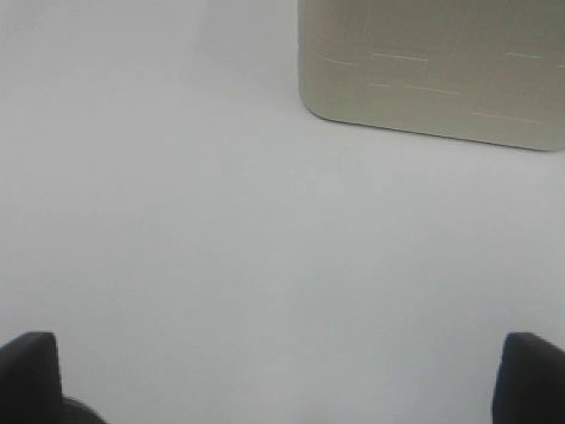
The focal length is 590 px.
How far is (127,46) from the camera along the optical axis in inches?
16.67

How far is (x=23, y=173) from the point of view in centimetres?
36.2

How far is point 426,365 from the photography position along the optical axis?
0.304 metres

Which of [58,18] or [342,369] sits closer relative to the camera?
[342,369]

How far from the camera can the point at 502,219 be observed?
1.162 ft

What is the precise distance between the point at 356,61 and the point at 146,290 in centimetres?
17.1

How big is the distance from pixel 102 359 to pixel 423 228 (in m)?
0.192

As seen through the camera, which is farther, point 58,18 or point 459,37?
point 58,18

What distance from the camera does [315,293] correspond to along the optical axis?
324 mm

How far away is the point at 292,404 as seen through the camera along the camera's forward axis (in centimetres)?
29.1

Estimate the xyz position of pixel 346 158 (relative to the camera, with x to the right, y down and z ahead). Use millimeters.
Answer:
(40, -34, 375)

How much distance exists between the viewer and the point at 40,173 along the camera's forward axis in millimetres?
362

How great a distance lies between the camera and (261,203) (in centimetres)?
35.5

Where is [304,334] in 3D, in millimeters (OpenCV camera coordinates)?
(12, 64, 311)

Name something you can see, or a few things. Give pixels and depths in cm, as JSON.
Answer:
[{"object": "beige basket", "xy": [468, 51], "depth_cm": 31.1}, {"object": "bare white table", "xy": [195, 194], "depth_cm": 35.7}]

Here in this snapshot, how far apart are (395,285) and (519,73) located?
13.0cm

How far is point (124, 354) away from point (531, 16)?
0.847 feet

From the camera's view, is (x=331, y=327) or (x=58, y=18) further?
(x=58, y=18)
